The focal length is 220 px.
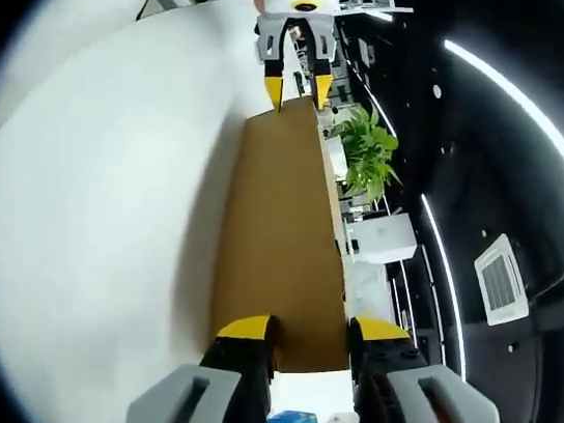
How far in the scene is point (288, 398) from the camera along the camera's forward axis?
201mm

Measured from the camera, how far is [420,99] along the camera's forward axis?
2939 millimetres

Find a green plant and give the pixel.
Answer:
[369,164]

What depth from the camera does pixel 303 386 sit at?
0.832ft

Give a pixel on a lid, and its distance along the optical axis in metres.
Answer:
[278, 236], 0.151 metres

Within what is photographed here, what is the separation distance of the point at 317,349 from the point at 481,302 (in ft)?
11.936

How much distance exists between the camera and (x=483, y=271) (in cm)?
177.2

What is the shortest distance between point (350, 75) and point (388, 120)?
5.847ft

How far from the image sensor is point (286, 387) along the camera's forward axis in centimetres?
20.7

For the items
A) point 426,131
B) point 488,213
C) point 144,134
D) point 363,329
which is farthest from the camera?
point 426,131

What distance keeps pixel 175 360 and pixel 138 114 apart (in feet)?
0.501

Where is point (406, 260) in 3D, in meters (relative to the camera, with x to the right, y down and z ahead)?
(3.522, 1.394, 5.361)

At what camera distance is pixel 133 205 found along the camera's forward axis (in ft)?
0.336

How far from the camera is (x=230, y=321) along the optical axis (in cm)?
12.9

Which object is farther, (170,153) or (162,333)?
(170,153)

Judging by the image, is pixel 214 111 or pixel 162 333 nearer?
pixel 162 333

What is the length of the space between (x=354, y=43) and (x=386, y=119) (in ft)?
8.082

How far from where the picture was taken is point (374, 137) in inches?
28.03

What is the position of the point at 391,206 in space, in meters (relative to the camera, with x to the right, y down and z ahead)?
(2.949, -0.145, 5.397)
